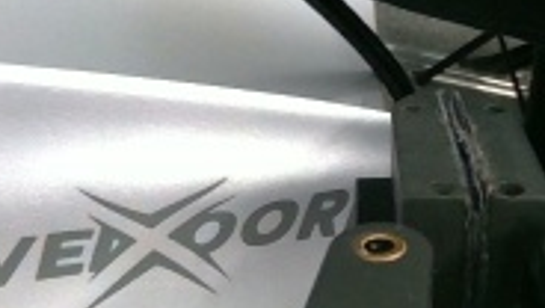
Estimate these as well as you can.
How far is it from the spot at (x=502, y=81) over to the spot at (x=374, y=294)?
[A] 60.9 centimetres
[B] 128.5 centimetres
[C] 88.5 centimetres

B

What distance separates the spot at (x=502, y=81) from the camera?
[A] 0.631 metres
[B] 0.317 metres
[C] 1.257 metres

C

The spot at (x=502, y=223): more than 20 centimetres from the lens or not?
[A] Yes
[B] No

B

